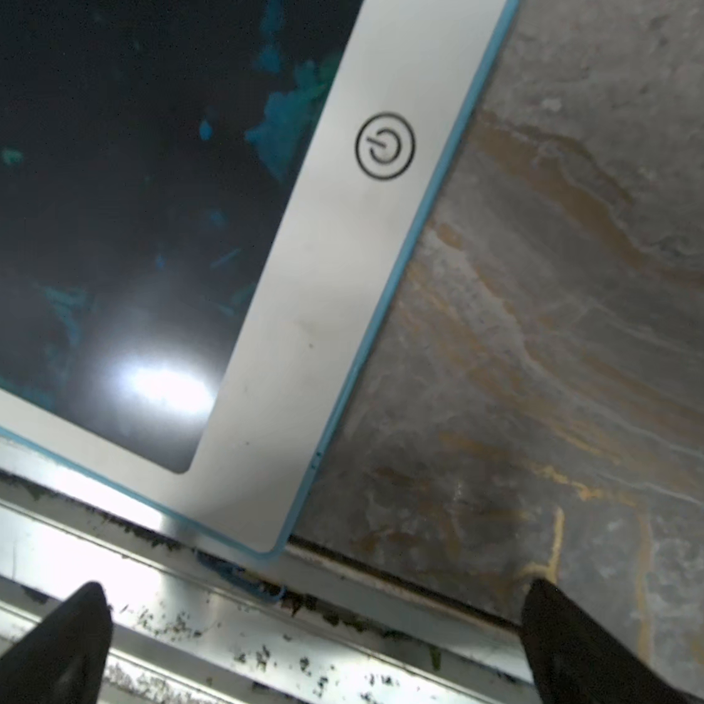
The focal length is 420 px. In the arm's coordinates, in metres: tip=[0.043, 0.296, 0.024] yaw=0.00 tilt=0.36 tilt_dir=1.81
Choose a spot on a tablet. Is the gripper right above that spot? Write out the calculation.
Tablet: pixel (86, 212)
Where the gripper would land: (332, 563)
Error right in the picture ≈ -0.060 m
Error up in the picture ≈ 0.085 m
Picture right, in the arm's axes = (cos(yaw), sin(yaw)) = (cos(0.00), sin(0.00)) = (1.000, 0.000)
Picture up, in the arm's axes = (-sin(yaw), cos(yaw)) = (0.000, 1.000)
Move = error right × picture right + error up × picture up = -0.060 × (1.000, 0.000) + 0.085 × (0.000, 1.000) = (-0.060, 0.085) m
Goal = tip + move = (0.043, 0.296) + (-0.060, 0.085) = (-0.017, 0.381) m
Length of the move = √((-0.060)² + 0.085²) = 0.104 m
Lined up (within 0.02 m)? 0.104 ≥ 0.02, so no
